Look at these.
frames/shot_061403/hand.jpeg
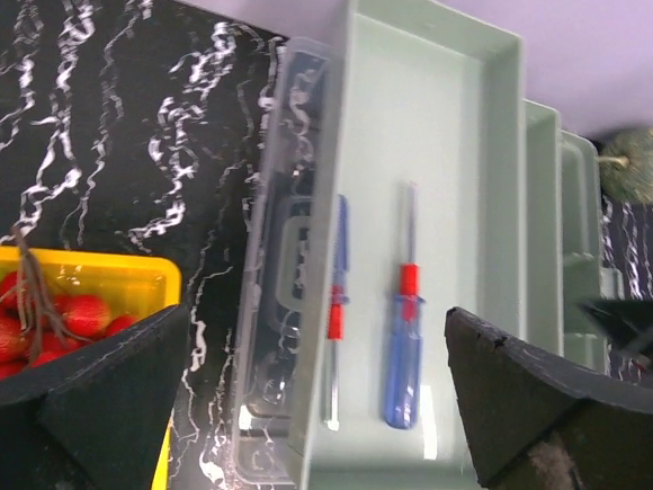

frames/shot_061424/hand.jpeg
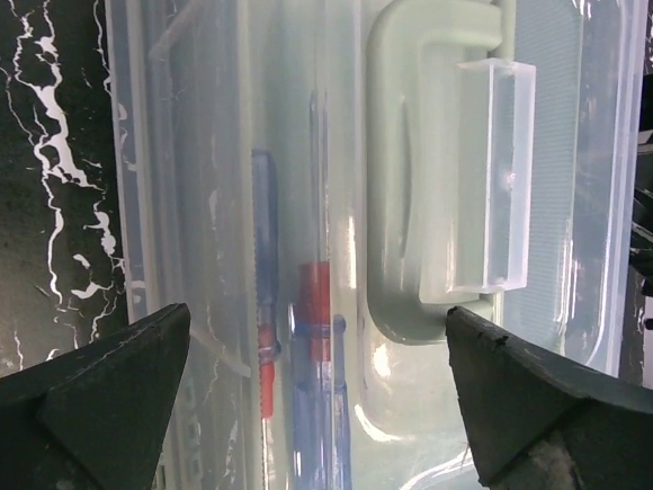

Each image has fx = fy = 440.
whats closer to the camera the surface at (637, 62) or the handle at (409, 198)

the handle at (409, 198)

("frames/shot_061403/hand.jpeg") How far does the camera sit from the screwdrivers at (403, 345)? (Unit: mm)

320 mm

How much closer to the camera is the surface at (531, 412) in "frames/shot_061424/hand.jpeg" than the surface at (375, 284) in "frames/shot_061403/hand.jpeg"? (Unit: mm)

247 mm

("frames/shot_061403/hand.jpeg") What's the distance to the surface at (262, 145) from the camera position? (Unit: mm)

534 mm

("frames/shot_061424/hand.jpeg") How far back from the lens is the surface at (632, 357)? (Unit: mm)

631 mm

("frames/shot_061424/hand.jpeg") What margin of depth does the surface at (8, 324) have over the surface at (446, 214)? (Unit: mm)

116 mm

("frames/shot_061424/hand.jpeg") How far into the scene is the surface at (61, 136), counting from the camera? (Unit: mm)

273 mm

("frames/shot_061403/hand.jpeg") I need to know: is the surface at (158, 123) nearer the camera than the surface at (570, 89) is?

yes

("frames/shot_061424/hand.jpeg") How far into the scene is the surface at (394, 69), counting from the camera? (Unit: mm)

137 mm

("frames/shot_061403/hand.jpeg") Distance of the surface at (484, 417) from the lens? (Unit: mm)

110 mm

